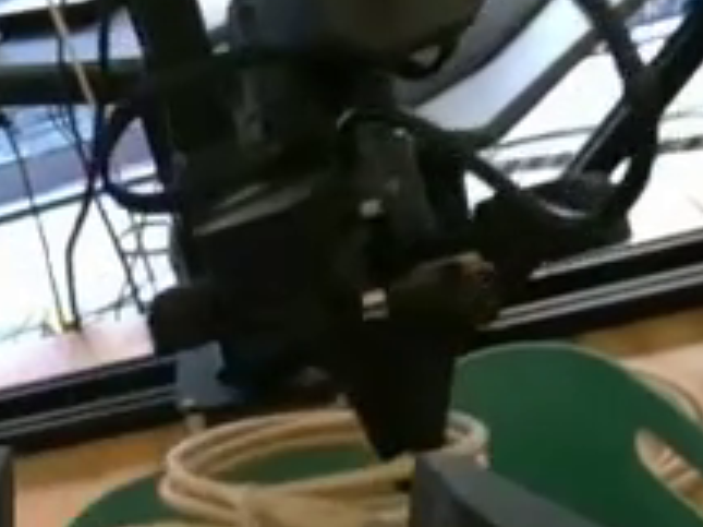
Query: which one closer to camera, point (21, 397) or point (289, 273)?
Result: point (289, 273)
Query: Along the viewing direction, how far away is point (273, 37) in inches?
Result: approximately 15.0 inches
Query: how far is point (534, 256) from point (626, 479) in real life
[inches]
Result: approximately 6.7 inches
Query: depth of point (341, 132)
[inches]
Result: approximately 15.5 inches
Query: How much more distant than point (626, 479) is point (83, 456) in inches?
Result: approximately 9.0 inches
